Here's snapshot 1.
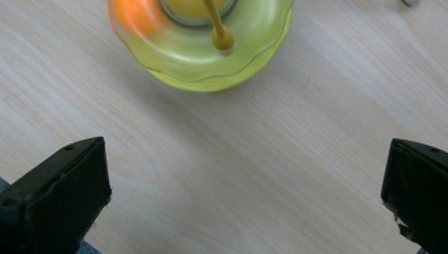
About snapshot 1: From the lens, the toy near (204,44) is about 13 centimeters away.
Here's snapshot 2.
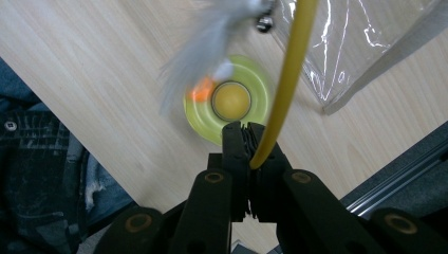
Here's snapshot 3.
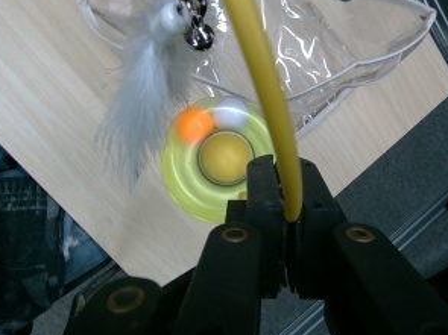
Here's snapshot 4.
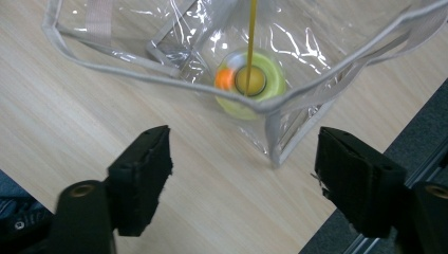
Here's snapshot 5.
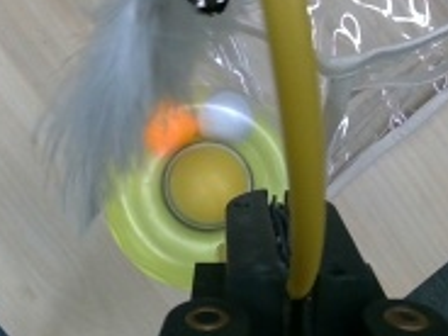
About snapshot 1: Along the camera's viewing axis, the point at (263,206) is 19 centimeters out.
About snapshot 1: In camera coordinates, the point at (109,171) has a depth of 18 centimeters.
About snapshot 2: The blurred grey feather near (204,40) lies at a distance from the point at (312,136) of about 17 centimeters.
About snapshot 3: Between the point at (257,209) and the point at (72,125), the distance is 42 centimeters.
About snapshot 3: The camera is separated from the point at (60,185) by 45 centimeters.
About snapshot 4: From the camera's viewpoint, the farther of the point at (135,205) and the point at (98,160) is the point at (98,160).
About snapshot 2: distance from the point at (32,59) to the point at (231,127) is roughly 24 centimeters
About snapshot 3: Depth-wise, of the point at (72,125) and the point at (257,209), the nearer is the point at (257,209).
